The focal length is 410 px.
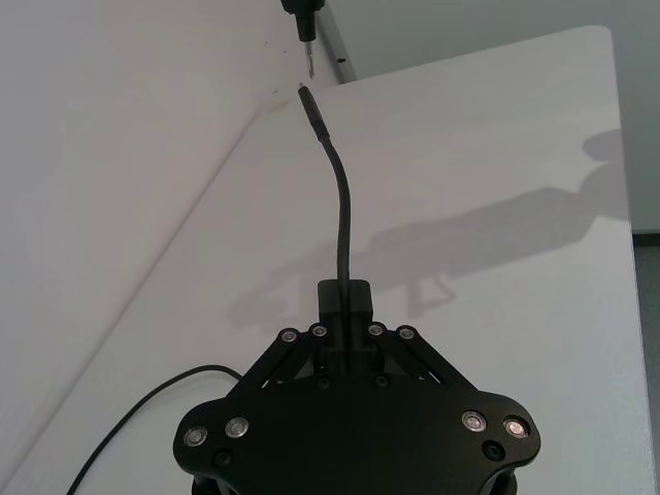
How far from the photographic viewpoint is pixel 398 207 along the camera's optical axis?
43.4 centimetres

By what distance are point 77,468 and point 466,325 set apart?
34.6 cm

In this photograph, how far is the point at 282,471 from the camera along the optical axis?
0.304 feet

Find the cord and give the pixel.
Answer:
[342, 205]

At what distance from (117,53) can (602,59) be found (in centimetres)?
63.7

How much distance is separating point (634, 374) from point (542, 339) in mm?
55

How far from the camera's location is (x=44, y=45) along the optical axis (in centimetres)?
46.0

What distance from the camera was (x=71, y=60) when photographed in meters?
0.49

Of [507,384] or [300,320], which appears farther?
[300,320]

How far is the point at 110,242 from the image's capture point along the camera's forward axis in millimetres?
512

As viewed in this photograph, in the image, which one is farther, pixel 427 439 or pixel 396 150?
pixel 396 150

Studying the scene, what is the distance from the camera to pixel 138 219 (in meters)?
0.56

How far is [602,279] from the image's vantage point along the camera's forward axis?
1.000 ft

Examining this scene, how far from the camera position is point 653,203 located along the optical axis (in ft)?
3.43

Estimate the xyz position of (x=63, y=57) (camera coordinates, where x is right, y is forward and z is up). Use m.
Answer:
(-0.316, 0.478, 0.229)

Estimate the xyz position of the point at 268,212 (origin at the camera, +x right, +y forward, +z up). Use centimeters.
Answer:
(-7.7, 51.9, 4.6)

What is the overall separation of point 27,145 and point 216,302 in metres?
0.27

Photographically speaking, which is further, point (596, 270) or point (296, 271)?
point (296, 271)
